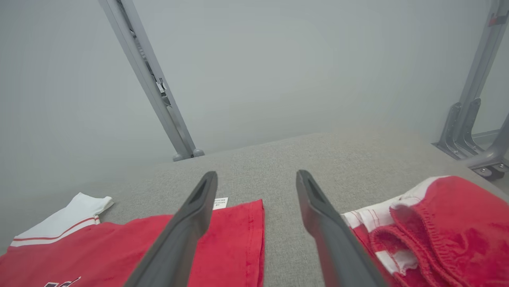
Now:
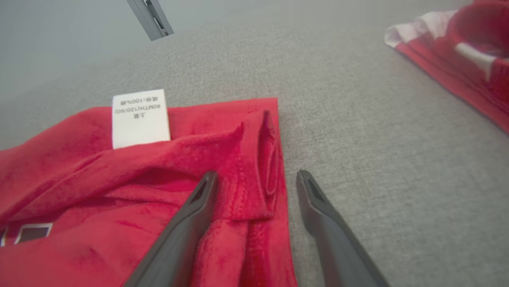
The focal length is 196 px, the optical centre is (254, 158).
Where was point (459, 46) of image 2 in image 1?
[377, 253]
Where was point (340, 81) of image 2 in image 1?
[309, 257]
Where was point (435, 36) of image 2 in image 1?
[368, 230]
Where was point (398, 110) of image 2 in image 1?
out of view
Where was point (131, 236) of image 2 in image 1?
out of view
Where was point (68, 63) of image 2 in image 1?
[95, 153]
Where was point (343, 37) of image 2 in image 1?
hidden
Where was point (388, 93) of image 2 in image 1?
hidden
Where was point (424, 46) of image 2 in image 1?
[363, 234]
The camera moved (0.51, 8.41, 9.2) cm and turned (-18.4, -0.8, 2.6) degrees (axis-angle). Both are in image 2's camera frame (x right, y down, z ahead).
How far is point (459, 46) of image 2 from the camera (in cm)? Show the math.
In image 1: (377, 253)
Lens distortion: too large to triangulate
Depth ≈ 10.2 cm
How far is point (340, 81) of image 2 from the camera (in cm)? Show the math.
In image 1: (309, 257)
Lens distortion: small
Corrected for the turn = (309, 257) rotated by (18.4, 0.8, -2.6) degrees = (309, 185)
Parallax in y = 185 - 81 = 104 px
Pixels from centre = 185 - 158 = 27 px
Depth = (focal length * move down - pixels from centre * move ahead) / parallax = (196 * 8.41 - 27 * 9.2) / 104 = (1648.36 - 248.4) / 104 = 1399.96 / 104 = 13.5 cm
